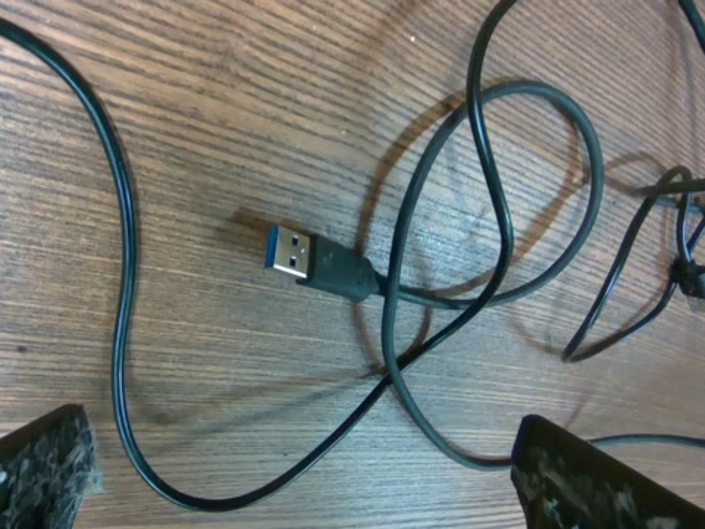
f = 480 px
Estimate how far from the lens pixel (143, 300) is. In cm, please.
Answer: roughly 12.4 centimeters
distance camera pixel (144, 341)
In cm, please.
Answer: roughly 12.8 centimeters
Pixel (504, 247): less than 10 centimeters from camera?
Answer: nope
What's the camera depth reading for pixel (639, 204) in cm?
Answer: roughly 22.1 centimeters
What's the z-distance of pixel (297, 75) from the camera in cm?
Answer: roughly 12.4 centimeters
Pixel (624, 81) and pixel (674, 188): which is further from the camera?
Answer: pixel (674, 188)
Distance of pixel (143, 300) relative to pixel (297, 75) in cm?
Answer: roughly 7.2 centimeters
